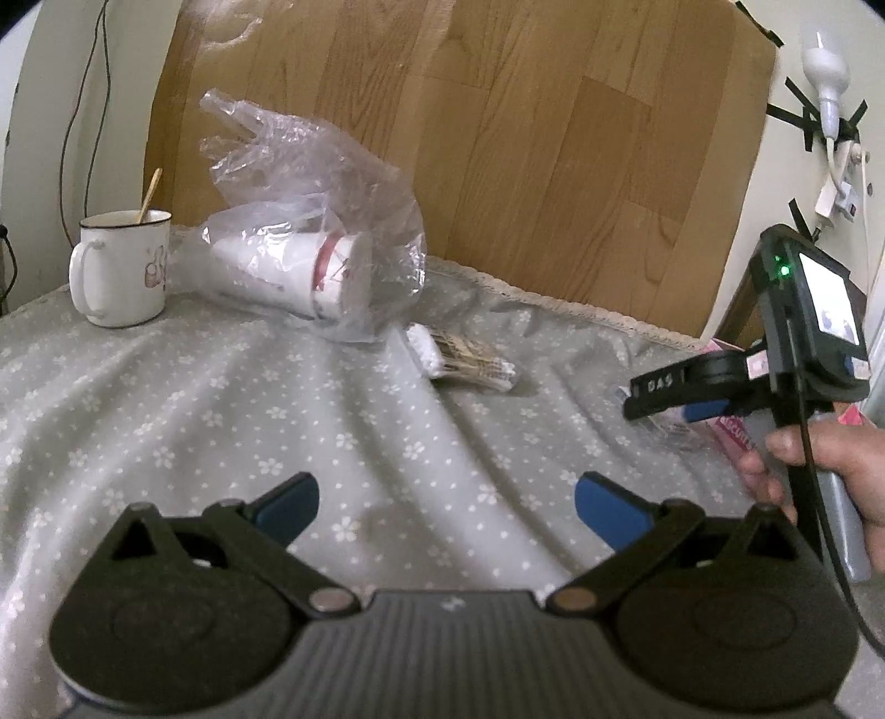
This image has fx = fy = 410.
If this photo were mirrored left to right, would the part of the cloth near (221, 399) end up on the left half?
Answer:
No
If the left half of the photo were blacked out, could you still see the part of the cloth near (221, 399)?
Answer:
No
